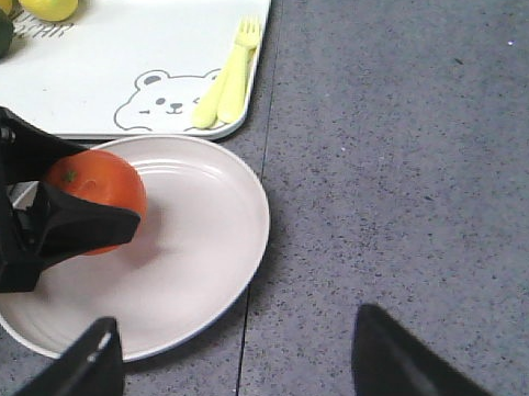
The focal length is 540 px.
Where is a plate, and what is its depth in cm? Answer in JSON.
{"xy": [193, 255], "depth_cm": 38.1}
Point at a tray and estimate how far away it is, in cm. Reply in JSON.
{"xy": [86, 78], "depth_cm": 55.3}
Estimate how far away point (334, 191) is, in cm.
40.9
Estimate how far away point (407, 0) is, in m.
0.58
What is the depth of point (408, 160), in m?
0.42
